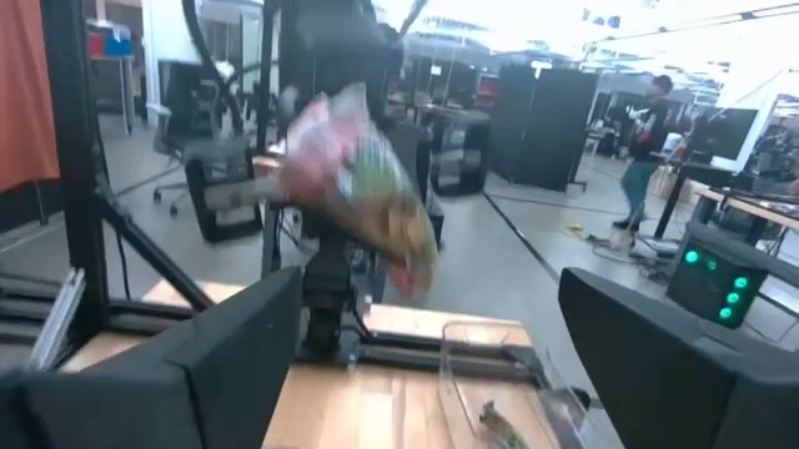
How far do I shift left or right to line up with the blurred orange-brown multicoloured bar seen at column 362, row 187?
29 mm left
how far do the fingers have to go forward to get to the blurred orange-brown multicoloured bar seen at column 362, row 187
102 mm
